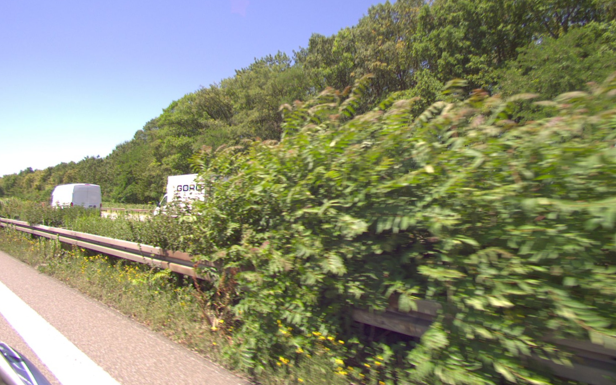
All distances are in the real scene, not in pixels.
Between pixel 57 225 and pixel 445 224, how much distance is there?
37.7 ft

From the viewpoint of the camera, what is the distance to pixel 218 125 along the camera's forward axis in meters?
49.3

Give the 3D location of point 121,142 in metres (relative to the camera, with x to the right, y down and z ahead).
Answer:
(-38.12, -9.87, 73.49)

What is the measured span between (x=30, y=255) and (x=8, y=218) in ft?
21.5

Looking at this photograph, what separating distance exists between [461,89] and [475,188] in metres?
0.68

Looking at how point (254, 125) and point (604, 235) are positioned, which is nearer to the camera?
point (604, 235)

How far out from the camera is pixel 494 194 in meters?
2.19

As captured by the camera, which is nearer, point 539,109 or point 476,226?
point 476,226

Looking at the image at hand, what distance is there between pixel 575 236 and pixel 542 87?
0.90 m

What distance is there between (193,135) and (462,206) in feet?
195

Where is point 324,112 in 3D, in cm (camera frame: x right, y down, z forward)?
(16, -77, 352)

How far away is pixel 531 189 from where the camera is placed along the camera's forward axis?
1.84m

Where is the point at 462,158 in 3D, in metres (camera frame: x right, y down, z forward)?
(1.10, -0.24, 2.52)

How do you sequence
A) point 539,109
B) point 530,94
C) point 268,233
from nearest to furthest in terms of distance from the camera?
point 530,94 → point 268,233 → point 539,109

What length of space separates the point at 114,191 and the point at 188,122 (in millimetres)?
33245

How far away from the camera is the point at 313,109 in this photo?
3.71 meters

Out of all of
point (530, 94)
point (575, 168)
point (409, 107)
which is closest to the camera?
point (575, 168)

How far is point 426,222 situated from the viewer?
248 cm

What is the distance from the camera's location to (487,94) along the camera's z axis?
2418mm

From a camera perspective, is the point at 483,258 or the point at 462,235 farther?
the point at 462,235

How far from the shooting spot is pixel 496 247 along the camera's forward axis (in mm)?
2162

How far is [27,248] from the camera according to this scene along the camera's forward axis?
10.0 meters

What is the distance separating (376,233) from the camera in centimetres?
288
